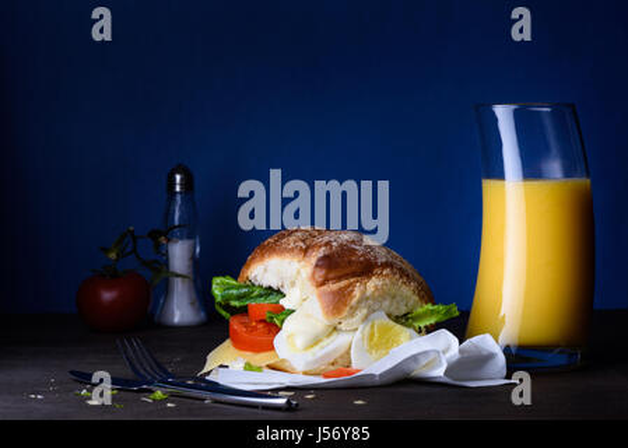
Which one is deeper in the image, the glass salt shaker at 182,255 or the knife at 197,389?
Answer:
glass salt shaker
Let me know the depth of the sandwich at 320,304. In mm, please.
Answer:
690
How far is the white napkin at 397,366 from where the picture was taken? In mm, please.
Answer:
654
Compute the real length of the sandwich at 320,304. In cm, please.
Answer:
13.2
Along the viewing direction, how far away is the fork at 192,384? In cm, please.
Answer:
64.3
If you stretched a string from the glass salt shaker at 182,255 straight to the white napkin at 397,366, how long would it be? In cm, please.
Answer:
26.2
